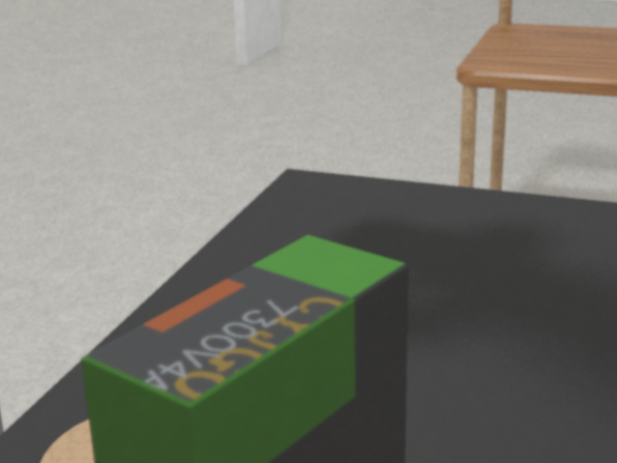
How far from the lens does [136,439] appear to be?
0.251 m

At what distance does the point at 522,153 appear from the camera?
2.804m

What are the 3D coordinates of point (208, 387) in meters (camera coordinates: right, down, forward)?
(-0.023, 0.036, 0.239)

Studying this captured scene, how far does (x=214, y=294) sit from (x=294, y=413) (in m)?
0.040

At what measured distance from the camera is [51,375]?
70.96 inches

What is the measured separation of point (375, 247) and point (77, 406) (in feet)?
0.844

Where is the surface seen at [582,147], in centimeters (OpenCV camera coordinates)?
(75.4, -23.1, 284.0)

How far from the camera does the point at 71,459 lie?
492mm

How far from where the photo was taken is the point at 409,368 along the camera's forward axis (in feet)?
1.868

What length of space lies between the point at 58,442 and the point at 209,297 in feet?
0.849

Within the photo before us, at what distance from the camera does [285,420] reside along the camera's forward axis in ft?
0.869

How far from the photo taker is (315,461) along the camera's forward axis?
28.2 cm

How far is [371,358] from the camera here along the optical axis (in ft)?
0.962

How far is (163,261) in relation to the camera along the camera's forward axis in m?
2.223

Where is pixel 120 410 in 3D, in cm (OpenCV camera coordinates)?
(-4.6, 4.4, 25.1)

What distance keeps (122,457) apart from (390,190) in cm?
57.8
